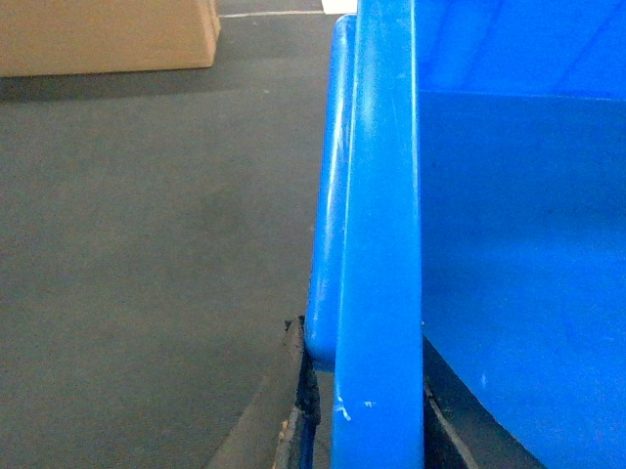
How far from the camera would you say the large bright-blue ribbed plastic crate near (489, 244) is? Answer in m. Number only.
0.253
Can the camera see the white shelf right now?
No.
Tell me how far into the scene the tan cardboard carton near (109, 40) sits, measured from the camera. Answer in m. Number only.
0.703
Is the surface at (393, 395) nearer than 0.1 m to the camera or not?
Yes.
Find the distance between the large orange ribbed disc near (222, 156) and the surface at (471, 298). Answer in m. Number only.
No large orange ribbed disc visible.
